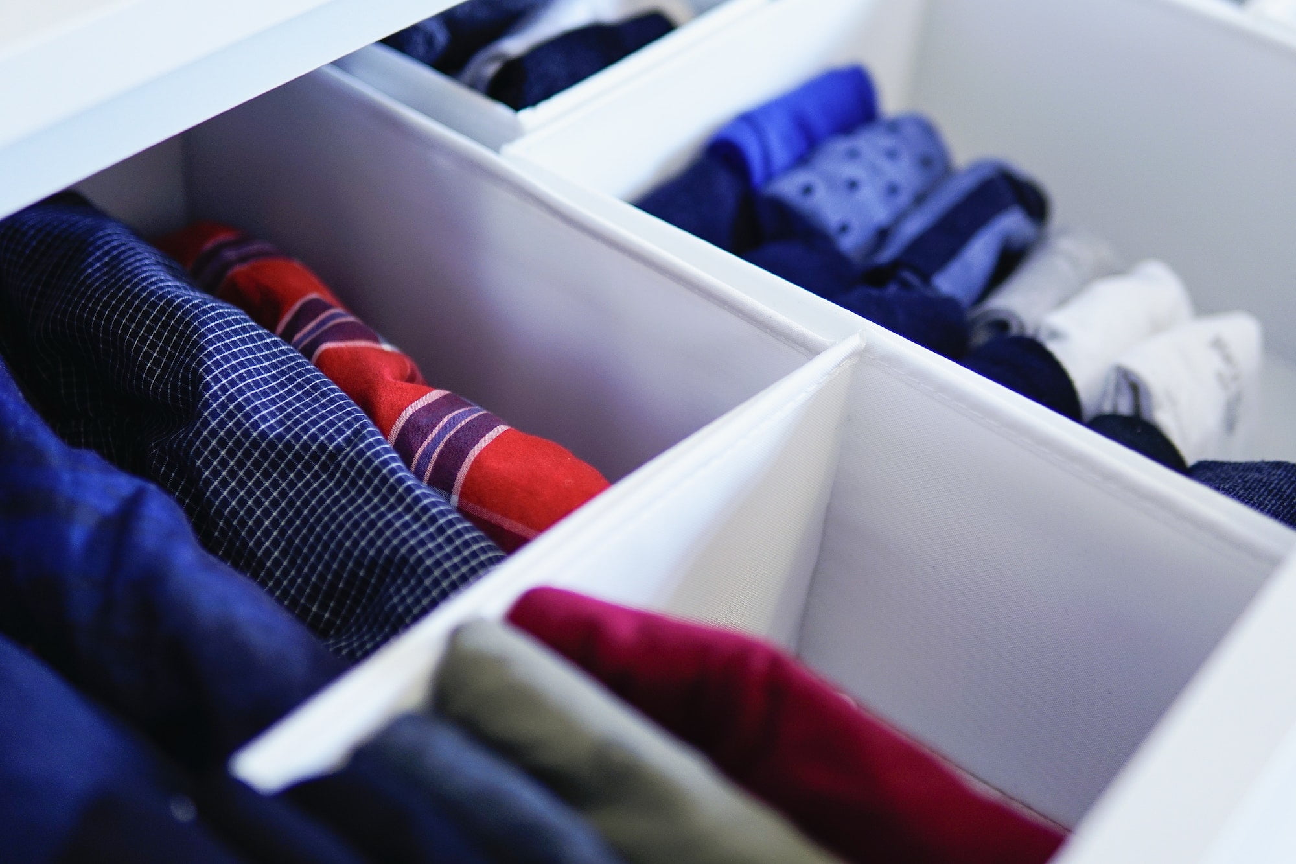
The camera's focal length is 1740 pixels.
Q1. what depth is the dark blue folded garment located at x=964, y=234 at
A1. 33.1 inches

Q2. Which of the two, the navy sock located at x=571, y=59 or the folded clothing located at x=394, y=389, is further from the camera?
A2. the navy sock

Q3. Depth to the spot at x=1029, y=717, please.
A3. 26.8 inches

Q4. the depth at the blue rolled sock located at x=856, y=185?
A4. 33.3 inches

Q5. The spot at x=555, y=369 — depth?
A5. 29.7 inches

